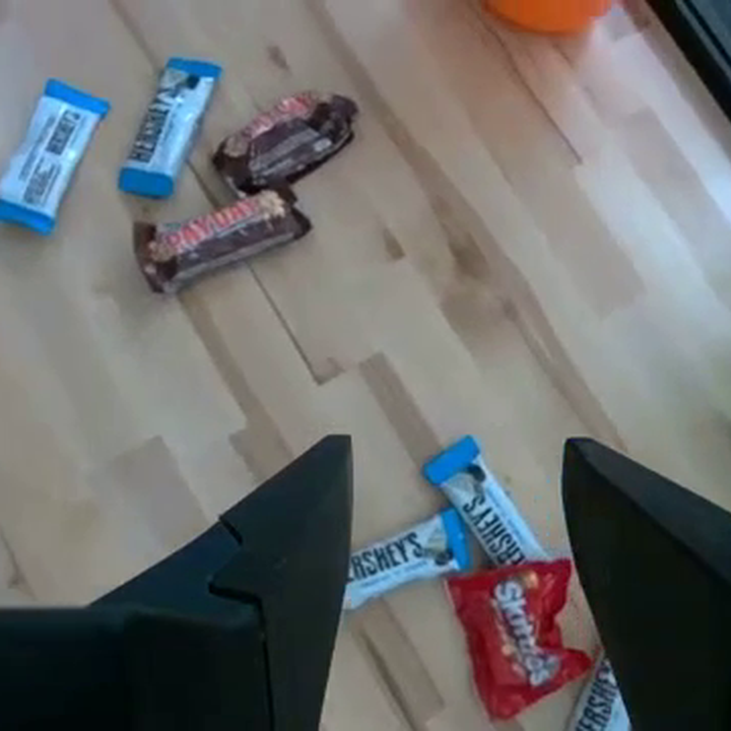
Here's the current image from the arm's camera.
With respect to the dark brown candy bar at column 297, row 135, does a leftward slide of the gripper in the camera image move it away from it or toward it?
Answer: toward it
Starting at the red pack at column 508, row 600 and applying the offset to the dark brown candy bar twice, on which side of the dark brown candy bar do you land, right or left?
Answer: left
Seen through the back of a slide of this image, which side holds the red pack, right or left?
Answer: left
